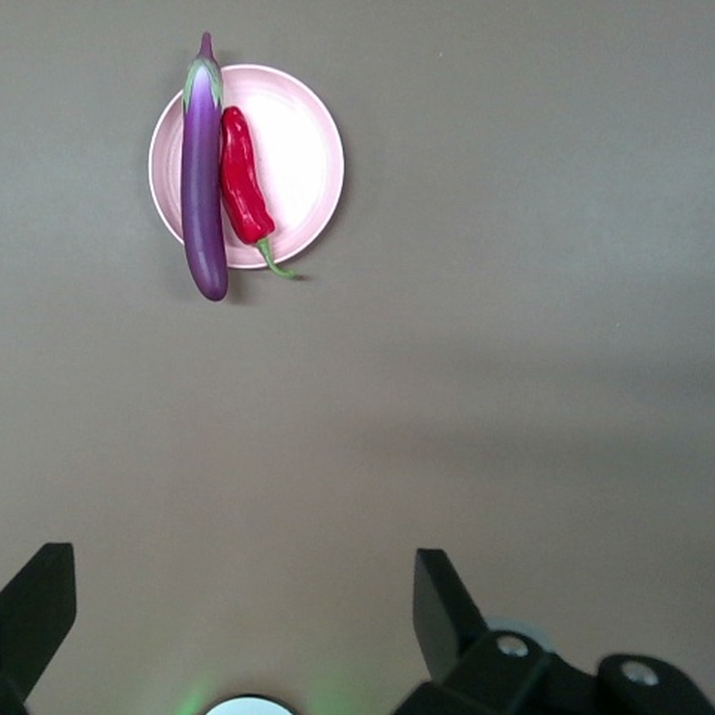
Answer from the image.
Prompt: Along the hand's own axes, what displacement gets it to the purple eggplant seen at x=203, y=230 in mm?
Response: Left 66 mm; up 156 mm; forward 408 mm

